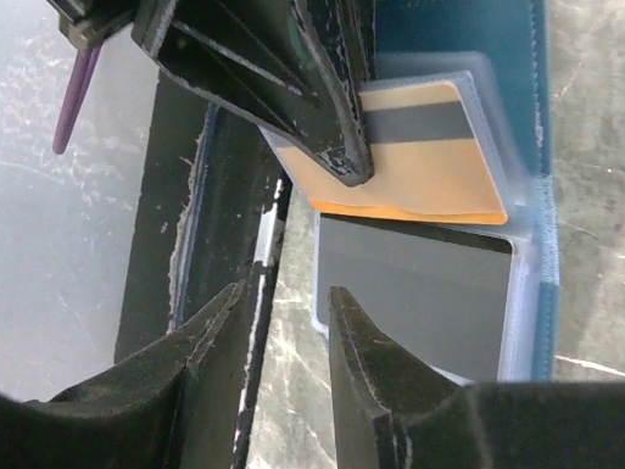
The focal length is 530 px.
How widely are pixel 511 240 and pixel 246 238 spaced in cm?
15.6

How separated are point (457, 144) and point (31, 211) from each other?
15.91 inches

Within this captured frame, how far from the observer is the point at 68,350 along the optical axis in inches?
15.44

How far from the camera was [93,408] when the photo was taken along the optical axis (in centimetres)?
6.4

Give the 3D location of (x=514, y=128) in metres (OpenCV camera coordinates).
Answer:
(0.060, -0.032, 0.158)

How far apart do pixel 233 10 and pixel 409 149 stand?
6.7cm

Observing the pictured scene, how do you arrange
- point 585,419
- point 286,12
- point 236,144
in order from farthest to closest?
point 236,144 > point 286,12 > point 585,419

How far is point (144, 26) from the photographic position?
154mm

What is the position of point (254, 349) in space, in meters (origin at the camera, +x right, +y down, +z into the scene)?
(-0.032, 0.063, 0.292)

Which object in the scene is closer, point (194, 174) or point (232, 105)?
point (232, 105)

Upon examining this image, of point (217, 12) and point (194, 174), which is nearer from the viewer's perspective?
point (217, 12)

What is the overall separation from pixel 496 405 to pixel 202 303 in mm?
296

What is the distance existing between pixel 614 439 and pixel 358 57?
0.447 ft

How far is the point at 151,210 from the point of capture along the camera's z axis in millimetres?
346

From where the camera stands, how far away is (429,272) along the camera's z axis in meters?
0.214

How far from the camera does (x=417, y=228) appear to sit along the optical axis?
0.216m

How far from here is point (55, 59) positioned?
0.442m

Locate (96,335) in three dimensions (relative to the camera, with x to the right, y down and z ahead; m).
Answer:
(-0.153, 0.072, 0.372)

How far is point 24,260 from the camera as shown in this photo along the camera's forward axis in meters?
0.443

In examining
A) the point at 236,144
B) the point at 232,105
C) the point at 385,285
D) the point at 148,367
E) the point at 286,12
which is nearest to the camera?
the point at 148,367

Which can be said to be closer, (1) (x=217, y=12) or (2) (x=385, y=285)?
(1) (x=217, y=12)

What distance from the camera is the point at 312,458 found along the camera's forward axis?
0.263m

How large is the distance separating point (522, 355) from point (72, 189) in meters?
0.349
